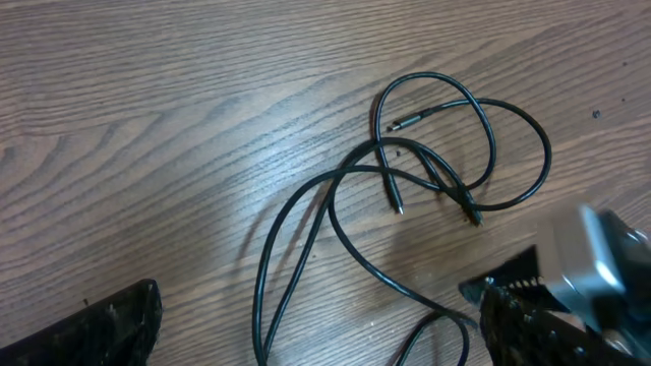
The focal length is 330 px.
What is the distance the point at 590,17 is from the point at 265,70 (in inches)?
14.55

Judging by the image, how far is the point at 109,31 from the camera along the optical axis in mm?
232

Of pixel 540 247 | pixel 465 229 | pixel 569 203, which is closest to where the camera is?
pixel 540 247

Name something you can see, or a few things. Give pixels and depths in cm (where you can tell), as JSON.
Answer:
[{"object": "cables", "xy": [351, 168]}, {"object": "plug", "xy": [407, 122], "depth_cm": 28.8}]

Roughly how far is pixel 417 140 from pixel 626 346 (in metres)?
0.194

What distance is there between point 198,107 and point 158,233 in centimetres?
9.5

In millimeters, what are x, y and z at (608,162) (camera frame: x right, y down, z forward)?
(305, -23, 353)

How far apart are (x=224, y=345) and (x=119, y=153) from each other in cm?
15.4

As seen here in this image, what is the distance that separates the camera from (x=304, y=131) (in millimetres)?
265

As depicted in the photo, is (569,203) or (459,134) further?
(569,203)

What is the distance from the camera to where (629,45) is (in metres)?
0.376

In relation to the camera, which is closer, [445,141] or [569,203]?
[445,141]

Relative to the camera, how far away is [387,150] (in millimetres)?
283

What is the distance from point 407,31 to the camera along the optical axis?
0.979ft

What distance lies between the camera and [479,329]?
0.959 ft

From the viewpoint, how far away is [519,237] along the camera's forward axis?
1.026ft

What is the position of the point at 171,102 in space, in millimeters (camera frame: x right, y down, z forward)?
(-113, -59, 240)

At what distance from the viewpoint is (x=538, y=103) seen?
33.3 cm
